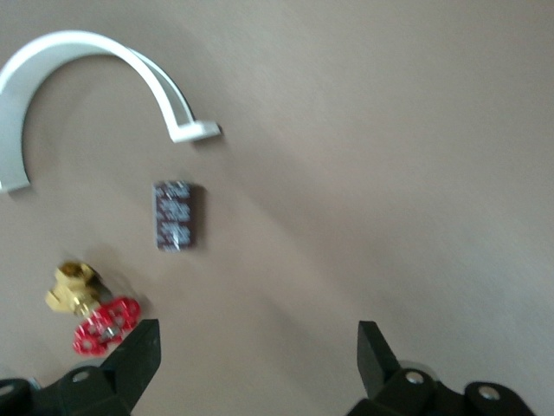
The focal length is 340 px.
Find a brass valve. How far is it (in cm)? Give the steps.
Location: (74, 296)
Opposite edges: (70, 312), (80, 263)
Apparent size = √((80 - 70)² + (312 - 263)²) = 50 px
Actual size ≈ 4.0 cm
Distance = focal length × actual size / apparent size = 340 × 4.0 / 50 = 27.2 cm
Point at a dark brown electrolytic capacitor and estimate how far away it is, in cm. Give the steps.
Location: (174, 195)
Opposite edges: (173, 181), (173, 251)
Apparent size = 251 - 181 = 70 px
Actual size ≈ 4.9 cm
Distance = focal length × actual size / apparent size = 340 × 4.9 / 70 = 23.8 cm
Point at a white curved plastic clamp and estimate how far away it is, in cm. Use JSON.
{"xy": [41, 56], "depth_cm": 23.8}
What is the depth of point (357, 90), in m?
0.221
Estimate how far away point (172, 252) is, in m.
0.267
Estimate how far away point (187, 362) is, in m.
0.282
